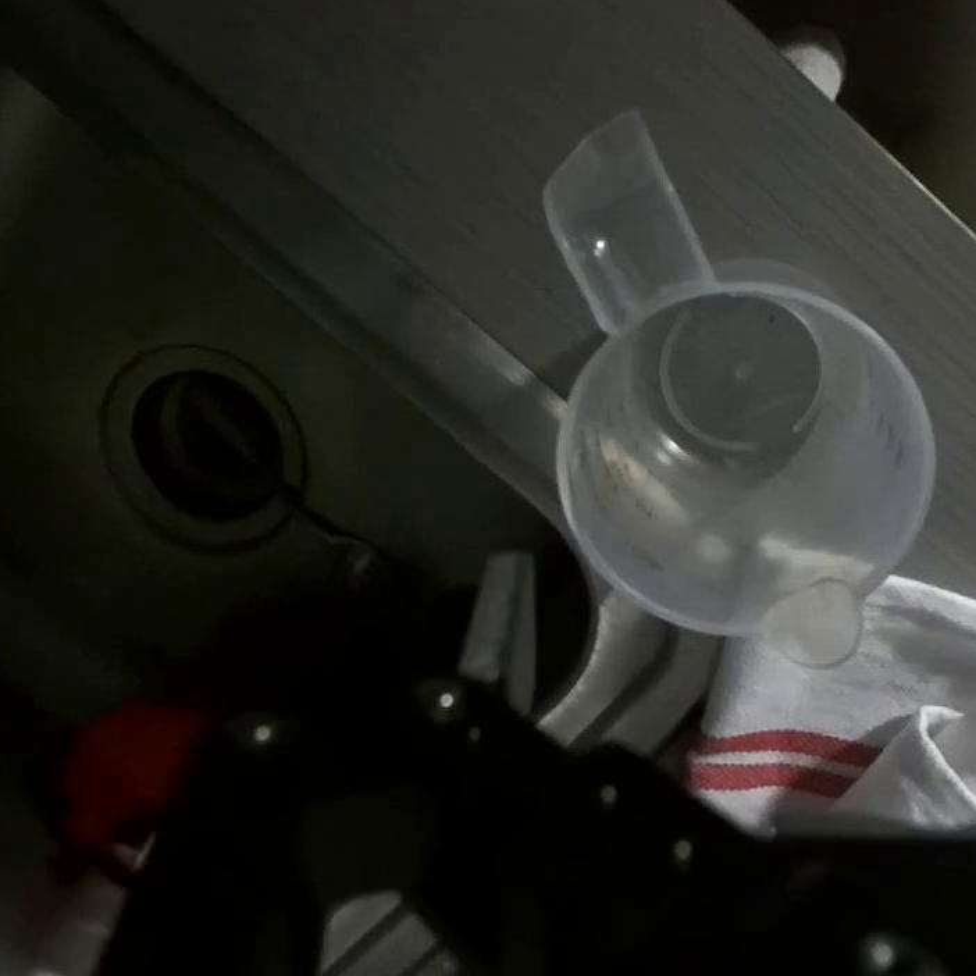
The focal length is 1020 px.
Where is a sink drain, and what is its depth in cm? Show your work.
Pixel: (200, 431)
Endpoints: (155, 351), (251, 542)
Span in the image = √((251 − 155)² + (542 − 351)²) = 214 px
Actual span ≈ 11.3 cm
Distance = focal length × actual span ÷ span in the image = 1020 × 11.3 ÷ 214 = 53.9 cm
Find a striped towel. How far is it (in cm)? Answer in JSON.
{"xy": [954, 730], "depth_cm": 31.7}
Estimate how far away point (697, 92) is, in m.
0.280
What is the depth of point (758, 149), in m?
0.283
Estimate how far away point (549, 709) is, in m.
0.358
